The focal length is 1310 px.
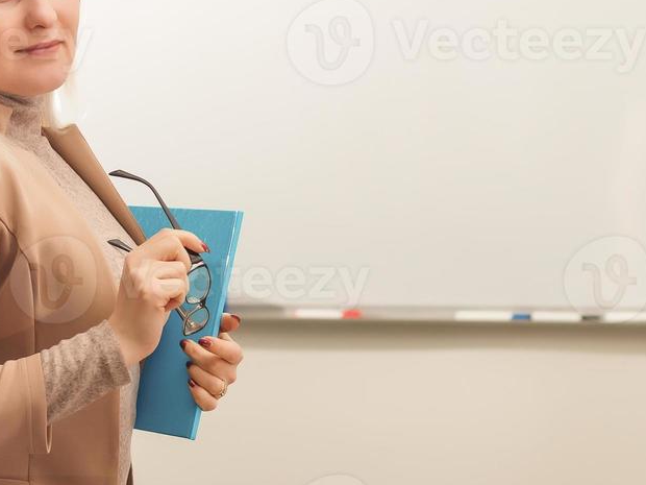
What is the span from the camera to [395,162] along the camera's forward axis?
238cm

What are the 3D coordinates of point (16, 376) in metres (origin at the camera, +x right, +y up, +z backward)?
(-0.29, -0.13, -1.24)

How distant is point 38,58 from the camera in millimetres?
1449

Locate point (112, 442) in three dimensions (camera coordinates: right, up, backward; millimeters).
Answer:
(-220, -210, -1381)

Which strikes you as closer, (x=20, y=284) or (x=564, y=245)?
(x=20, y=284)

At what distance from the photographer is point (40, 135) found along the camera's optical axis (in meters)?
1.55

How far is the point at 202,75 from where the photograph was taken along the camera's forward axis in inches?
97.5

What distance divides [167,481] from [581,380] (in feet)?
2.63

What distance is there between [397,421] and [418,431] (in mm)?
42

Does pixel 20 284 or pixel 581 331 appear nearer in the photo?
pixel 20 284

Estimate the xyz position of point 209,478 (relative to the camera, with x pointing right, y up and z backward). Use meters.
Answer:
(-0.21, -0.44, -2.46)

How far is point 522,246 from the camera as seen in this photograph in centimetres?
232

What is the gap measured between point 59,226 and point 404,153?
43.1 inches

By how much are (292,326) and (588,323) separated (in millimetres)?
546

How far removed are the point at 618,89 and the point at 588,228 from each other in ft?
0.82

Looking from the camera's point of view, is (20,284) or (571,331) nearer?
(20,284)

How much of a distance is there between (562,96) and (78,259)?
1180 millimetres

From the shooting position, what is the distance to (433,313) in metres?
2.35

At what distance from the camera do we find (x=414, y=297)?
7.76 feet

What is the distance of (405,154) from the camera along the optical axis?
7.80 feet

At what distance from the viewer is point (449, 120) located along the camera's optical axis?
2.36 metres
